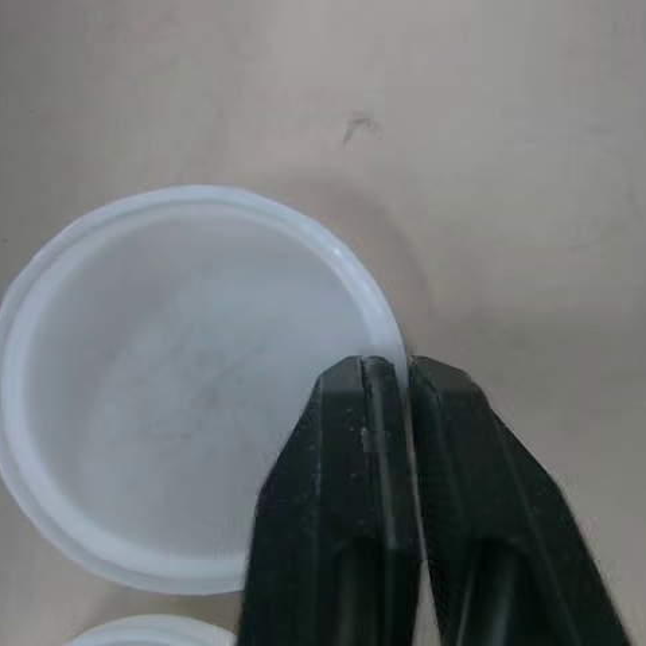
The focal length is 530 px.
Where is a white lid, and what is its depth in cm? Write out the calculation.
Pixel: (167, 335)
Edge pixels: (46, 535), (302, 216)
Apparent size = sqrt((302 - 46)**2 + (535 - 216)**2) = 409 px
Real size ~ 7.4 cm
Depth = focal length * real size / apparent size = 530 * 7.4 / 409 = 9.6 cm
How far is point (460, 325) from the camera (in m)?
0.10
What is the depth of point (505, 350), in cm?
9.8
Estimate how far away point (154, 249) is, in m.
0.10
